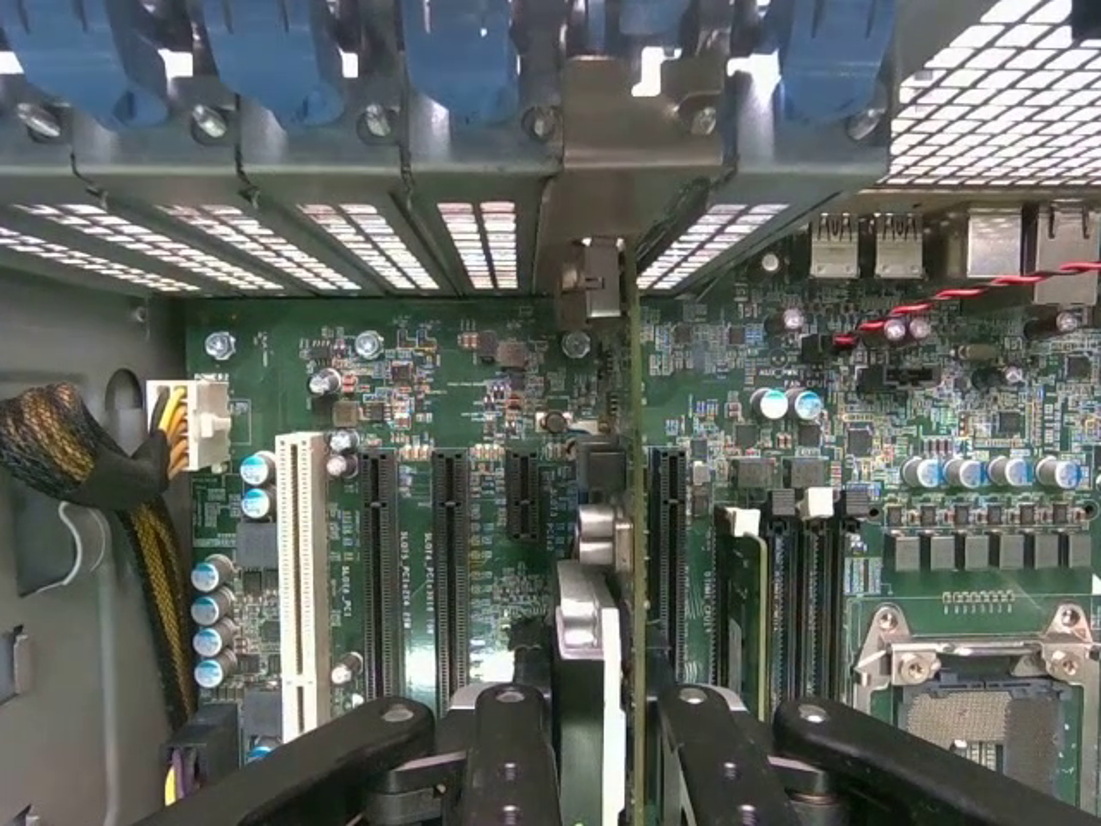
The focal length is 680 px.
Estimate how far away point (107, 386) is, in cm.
17.0
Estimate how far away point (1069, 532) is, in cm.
19.9
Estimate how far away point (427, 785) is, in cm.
9.4
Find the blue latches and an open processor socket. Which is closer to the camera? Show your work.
Blue latches: pixel (463, 54), depth: about 7.3 cm
Open processor socket: pixel (981, 689), depth: about 20.0 cm
Comparison: 7.3 < 20.0
Closer: blue latches
